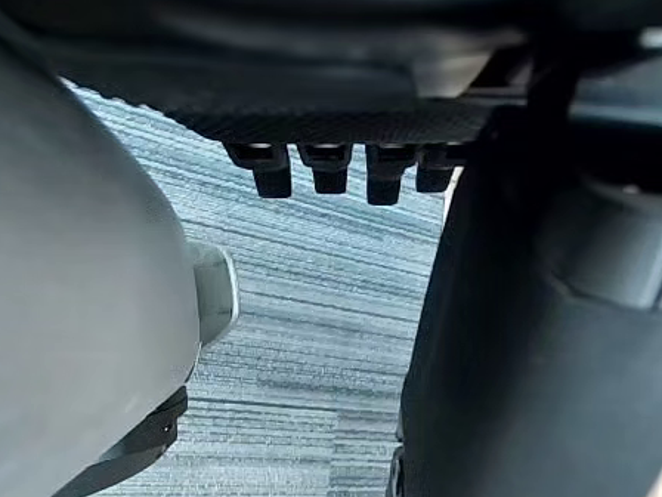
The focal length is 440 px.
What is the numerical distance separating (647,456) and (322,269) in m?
0.48

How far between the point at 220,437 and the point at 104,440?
1.341 feet

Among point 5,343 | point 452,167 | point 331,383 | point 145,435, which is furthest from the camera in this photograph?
point 331,383

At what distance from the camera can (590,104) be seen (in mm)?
45

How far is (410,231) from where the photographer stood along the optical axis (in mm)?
583

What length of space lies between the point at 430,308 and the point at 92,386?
2.34 inches

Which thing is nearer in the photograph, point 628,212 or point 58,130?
point 628,212

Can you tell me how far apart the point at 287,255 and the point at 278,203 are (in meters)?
0.06

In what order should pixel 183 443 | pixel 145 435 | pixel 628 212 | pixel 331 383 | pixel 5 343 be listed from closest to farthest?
pixel 628 212 → pixel 5 343 → pixel 145 435 → pixel 183 443 → pixel 331 383

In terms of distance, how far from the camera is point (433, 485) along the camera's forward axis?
0.188 feet

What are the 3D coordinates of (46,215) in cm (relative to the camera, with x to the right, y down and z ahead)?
(-4.1, -0.5, 6.7)

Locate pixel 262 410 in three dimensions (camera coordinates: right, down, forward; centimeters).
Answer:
(-7.5, 17.7, 47.9)

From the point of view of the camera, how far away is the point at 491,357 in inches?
1.89

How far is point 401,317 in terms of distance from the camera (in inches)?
22.01

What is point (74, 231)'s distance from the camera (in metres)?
0.07

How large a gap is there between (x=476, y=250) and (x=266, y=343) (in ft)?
1.52

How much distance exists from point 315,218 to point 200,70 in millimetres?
483

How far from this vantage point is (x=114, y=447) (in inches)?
5.47

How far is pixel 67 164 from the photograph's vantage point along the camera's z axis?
2.79 inches

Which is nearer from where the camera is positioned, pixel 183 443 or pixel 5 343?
pixel 5 343

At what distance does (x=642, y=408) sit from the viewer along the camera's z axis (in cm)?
4.5

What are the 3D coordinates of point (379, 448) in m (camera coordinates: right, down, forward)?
(0.059, 0.243, 0.522)

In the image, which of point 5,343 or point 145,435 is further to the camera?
point 145,435
